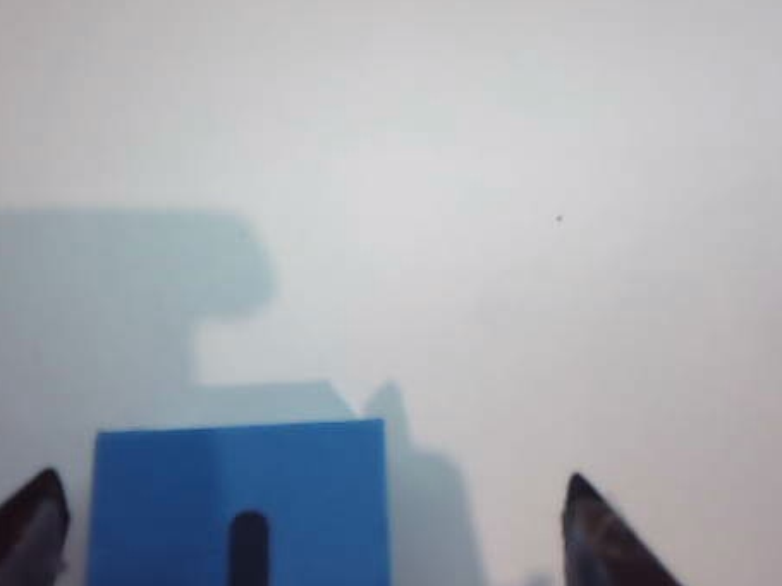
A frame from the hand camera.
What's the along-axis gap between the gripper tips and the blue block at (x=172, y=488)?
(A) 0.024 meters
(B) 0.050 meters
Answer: (A) 0.024 meters
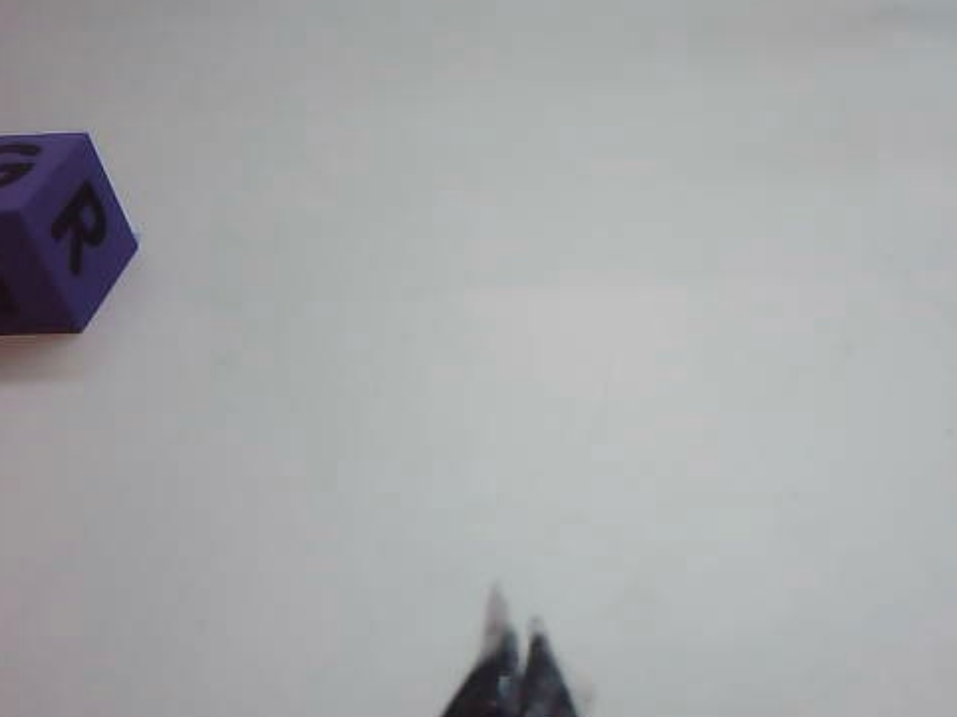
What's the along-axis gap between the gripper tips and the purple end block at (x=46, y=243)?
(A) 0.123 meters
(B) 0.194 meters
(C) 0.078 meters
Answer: (B) 0.194 meters
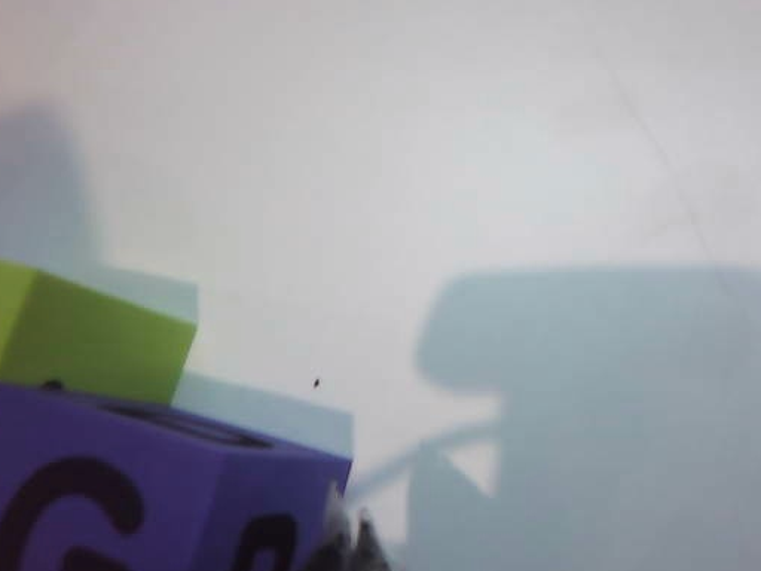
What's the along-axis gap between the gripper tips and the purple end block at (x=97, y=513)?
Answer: 0.007 meters
